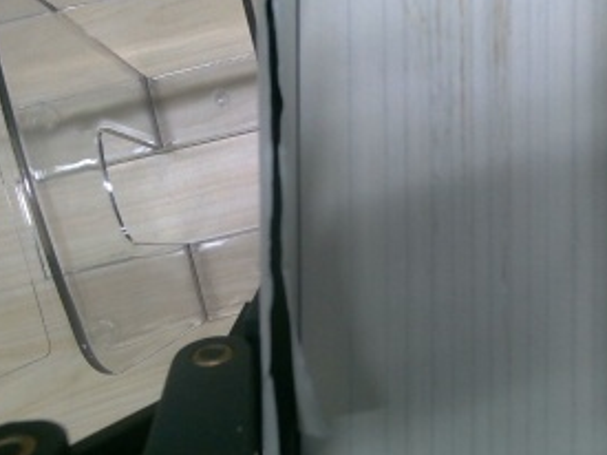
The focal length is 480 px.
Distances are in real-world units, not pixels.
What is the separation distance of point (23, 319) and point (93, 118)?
120 mm

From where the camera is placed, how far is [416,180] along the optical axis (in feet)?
0.205

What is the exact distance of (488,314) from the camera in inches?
2.41

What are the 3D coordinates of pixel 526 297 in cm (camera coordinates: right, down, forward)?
(3.0, 0.9, 6.0)

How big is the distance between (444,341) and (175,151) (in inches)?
9.65

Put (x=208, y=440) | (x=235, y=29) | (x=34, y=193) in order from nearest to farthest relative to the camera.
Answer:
(x=208, y=440), (x=34, y=193), (x=235, y=29)

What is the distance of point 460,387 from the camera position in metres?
0.062

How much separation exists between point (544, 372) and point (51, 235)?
0.148 meters

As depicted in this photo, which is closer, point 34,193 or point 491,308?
point 491,308

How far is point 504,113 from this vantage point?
0.060 m

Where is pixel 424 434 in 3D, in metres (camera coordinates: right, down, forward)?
(0.017, 0.028, 0.063)

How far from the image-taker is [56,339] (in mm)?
290

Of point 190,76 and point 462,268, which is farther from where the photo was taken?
point 190,76

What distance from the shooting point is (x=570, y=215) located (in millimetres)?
59

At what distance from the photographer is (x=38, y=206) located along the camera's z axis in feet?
0.518

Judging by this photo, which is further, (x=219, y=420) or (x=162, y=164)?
(x=162, y=164)

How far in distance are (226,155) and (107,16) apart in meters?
0.100

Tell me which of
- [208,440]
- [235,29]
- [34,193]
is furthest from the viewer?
[235,29]

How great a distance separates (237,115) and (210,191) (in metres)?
0.045

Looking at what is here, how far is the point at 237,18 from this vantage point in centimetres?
27.9

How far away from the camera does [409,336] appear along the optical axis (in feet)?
0.207

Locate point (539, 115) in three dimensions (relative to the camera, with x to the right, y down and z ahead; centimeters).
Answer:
(3.1, -1.5, 6.0)

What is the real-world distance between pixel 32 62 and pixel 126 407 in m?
0.200
